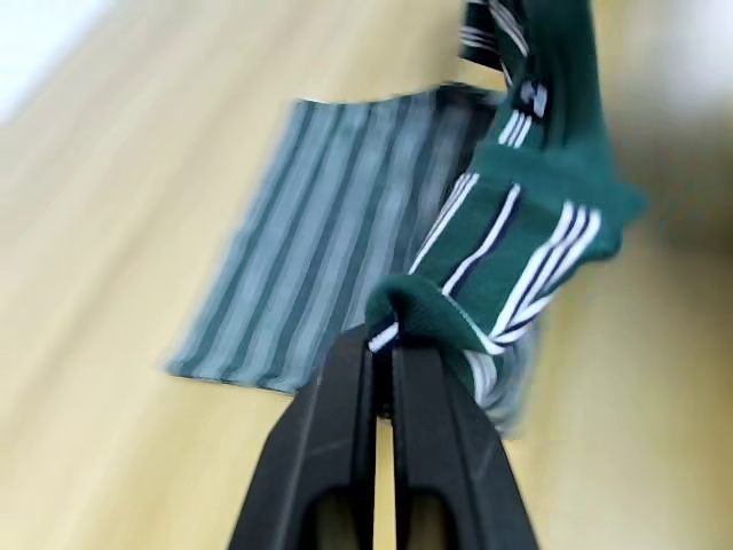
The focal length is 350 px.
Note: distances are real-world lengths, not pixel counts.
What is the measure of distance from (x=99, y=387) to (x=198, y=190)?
8.52 inches

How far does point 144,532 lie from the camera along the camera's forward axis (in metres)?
0.23

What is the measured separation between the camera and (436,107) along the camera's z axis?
1.072ft

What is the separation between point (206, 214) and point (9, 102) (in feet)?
2.10

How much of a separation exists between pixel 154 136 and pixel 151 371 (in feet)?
1.10

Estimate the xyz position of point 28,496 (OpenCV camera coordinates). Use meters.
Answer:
(-0.276, 0.160, 0.270)

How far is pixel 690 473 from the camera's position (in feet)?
0.55

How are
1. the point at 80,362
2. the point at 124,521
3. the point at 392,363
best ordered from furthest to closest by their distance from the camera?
1. the point at 80,362
2. the point at 124,521
3. the point at 392,363

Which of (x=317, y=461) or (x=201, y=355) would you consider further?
(x=201, y=355)

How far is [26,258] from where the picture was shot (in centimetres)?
42.1

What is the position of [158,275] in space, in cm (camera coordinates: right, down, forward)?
(-21.0, -2.1, 34.0)

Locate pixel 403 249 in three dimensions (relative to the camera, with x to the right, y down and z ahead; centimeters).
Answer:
(2.4, -3.7, 26.9)

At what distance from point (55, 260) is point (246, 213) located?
0.830ft

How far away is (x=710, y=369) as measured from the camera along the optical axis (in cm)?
18.5

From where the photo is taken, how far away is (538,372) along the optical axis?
0.678 ft

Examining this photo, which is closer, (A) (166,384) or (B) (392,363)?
(B) (392,363)

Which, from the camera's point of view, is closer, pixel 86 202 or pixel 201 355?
pixel 201 355

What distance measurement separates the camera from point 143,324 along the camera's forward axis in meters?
0.32

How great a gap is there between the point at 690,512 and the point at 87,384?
1.397 ft

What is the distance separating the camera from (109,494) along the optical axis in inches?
9.87

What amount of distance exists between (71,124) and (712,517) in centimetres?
83.4

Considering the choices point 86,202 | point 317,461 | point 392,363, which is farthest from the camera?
point 86,202

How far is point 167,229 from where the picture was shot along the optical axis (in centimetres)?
36.7
